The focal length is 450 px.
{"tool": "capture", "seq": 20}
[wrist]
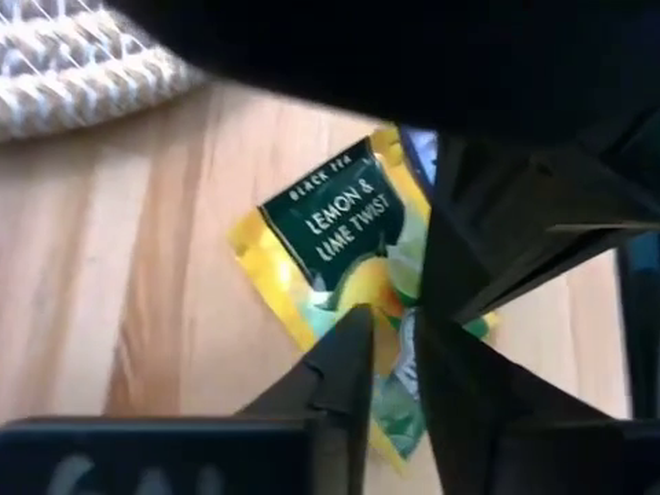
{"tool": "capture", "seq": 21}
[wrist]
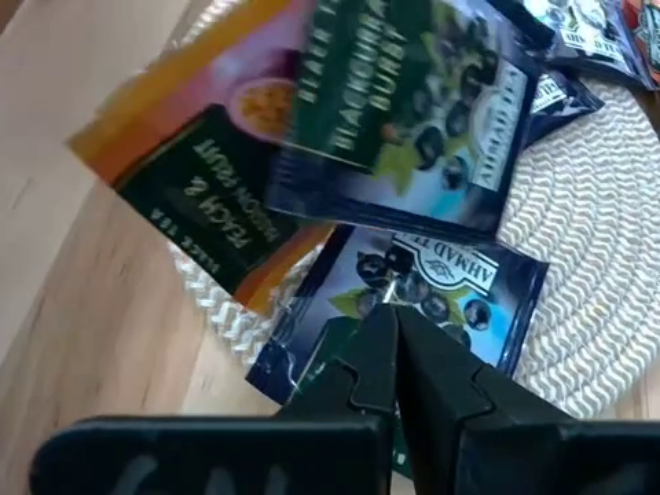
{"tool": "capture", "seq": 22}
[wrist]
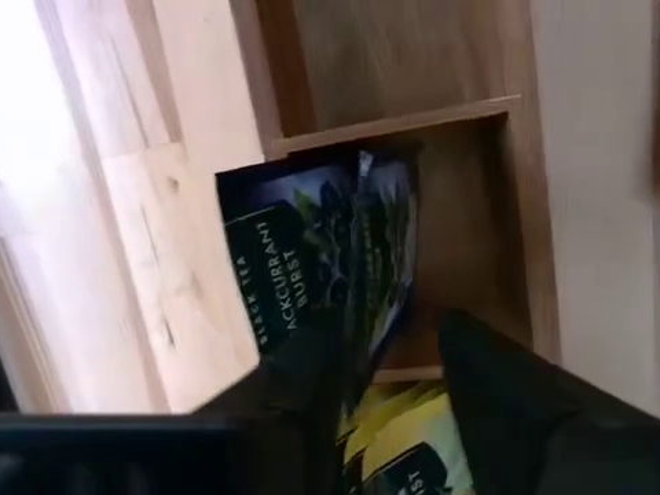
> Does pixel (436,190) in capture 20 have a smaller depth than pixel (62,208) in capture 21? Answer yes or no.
yes
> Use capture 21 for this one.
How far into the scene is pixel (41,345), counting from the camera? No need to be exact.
12 cm
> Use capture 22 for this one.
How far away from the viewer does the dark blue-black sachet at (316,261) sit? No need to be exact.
12 cm
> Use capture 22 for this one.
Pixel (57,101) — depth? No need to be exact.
20 cm
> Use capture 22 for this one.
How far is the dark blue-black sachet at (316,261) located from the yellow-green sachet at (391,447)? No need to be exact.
6 cm
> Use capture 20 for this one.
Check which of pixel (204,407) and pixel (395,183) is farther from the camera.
pixel (395,183)
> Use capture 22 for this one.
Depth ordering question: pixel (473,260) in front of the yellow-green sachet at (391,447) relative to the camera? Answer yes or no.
no
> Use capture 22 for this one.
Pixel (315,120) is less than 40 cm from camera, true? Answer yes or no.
yes
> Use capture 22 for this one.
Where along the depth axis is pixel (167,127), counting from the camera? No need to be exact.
19 cm
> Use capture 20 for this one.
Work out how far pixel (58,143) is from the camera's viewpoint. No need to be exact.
8 cm
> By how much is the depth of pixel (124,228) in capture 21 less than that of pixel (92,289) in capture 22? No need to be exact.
10 cm
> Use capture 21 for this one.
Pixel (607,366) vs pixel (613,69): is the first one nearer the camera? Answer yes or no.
yes
